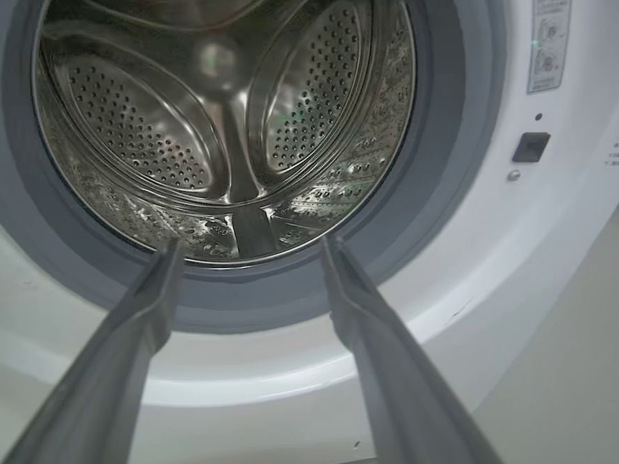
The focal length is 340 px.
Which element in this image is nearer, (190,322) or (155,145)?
(190,322)

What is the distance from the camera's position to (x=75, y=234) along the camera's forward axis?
0.782 ft

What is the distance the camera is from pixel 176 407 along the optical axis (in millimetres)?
327

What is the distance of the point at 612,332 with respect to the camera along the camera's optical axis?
81.0cm

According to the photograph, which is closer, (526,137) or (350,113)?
(526,137)

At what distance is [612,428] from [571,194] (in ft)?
1.91

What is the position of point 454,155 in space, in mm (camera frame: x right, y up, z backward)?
(103, 55, -263)

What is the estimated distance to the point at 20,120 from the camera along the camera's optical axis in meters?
0.19

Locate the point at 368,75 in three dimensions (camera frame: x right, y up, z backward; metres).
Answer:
(0.101, 0.271, -0.609)

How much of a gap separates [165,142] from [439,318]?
48.6 cm

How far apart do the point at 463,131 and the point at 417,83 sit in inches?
2.55

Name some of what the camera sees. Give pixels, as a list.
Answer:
- porthole (248,244)

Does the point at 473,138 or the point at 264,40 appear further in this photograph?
the point at 264,40

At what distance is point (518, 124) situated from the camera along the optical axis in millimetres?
262

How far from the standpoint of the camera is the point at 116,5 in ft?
1.41

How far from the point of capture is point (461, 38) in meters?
0.22

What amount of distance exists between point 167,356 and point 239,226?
12.81 inches

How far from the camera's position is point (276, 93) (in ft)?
1.89
